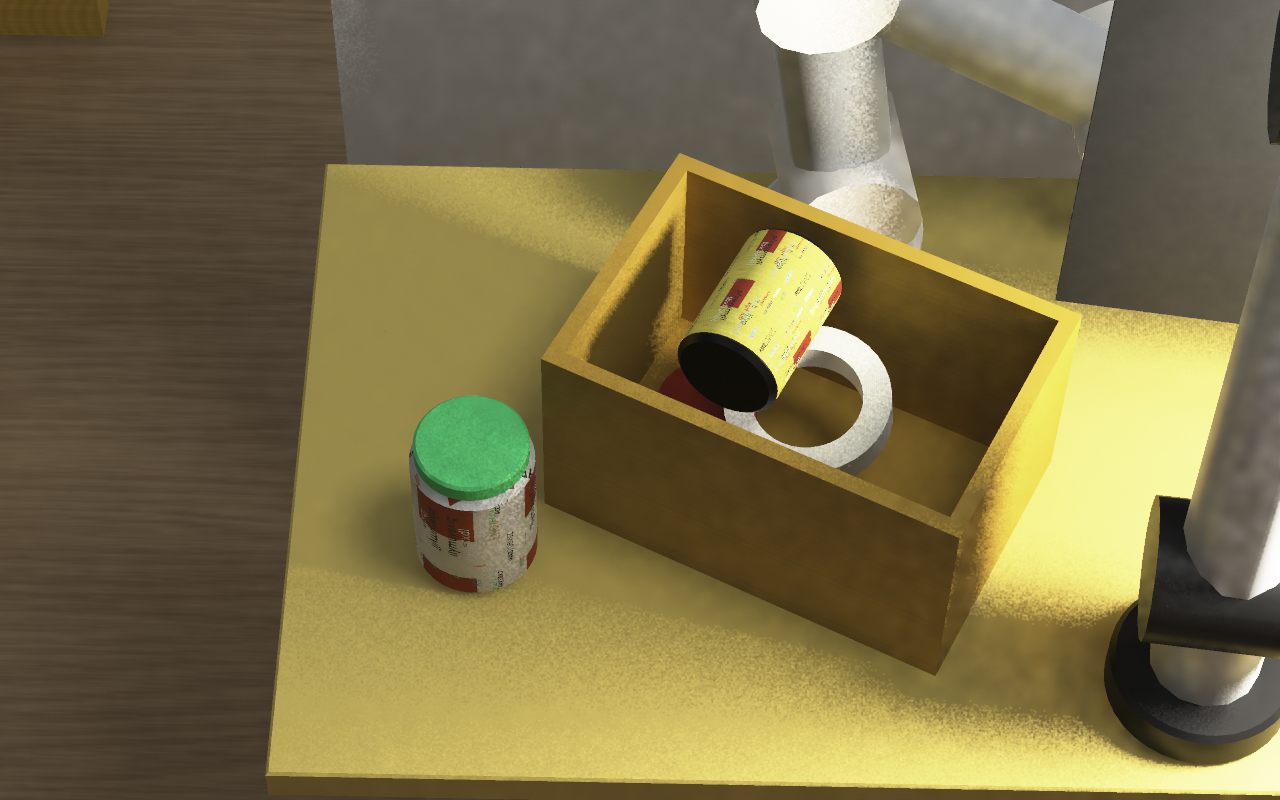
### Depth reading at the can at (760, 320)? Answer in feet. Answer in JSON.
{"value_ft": 6.6}

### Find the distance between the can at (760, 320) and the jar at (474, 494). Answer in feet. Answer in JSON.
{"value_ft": 0.7}

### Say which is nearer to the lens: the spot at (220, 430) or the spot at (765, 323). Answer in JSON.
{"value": "spot at (765, 323)"}

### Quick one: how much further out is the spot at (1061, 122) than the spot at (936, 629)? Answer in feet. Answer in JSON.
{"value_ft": 1.7}

